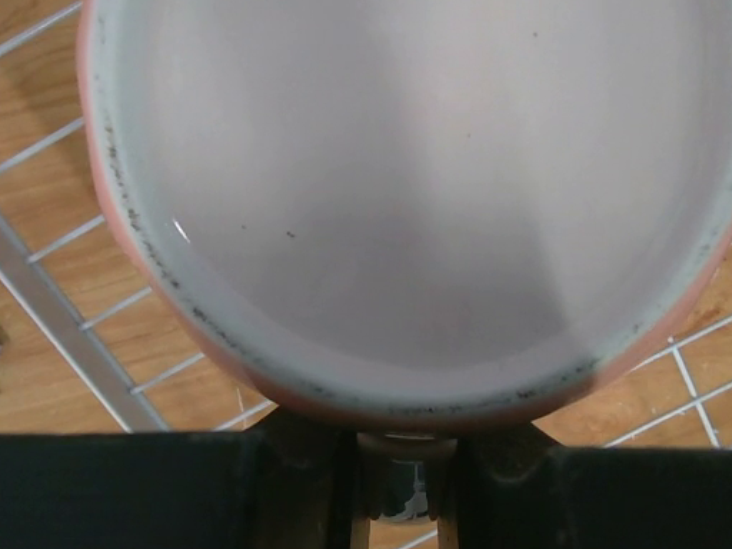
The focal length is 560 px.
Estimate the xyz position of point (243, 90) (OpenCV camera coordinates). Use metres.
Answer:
(-0.015, -0.022, 0.069)

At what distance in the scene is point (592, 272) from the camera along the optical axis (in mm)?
66

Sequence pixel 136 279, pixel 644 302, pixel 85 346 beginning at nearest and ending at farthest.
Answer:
pixel 644 302
pixel 85 346
pixel 136 279

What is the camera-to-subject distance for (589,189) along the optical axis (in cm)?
6.9

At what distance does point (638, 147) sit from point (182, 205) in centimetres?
5.7

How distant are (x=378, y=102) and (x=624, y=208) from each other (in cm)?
3.4

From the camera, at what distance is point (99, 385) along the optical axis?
0.599 feet

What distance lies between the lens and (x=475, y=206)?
0.223 ft

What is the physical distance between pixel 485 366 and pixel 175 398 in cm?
20.6

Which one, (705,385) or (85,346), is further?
(705,385)

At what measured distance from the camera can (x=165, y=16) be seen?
0.221 ft

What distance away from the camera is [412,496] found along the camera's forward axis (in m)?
0.086

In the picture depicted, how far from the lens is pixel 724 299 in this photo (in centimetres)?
23.3

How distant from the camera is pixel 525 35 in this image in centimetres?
7.1

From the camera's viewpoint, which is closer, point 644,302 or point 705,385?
point 644,302

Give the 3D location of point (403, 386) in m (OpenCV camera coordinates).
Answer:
(0.004, 0.013, 0.064)

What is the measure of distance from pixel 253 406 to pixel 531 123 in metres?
0.200
